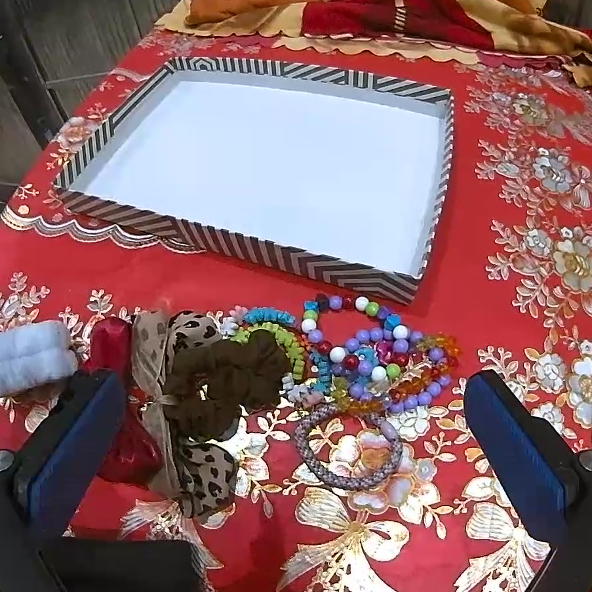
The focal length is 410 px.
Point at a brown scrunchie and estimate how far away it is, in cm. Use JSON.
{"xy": [235, 374], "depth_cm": 23.0}
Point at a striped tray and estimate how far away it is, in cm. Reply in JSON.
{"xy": [315, 265], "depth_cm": 26.6}
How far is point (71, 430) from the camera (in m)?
0.079
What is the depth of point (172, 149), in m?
0.383
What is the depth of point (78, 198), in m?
0.320
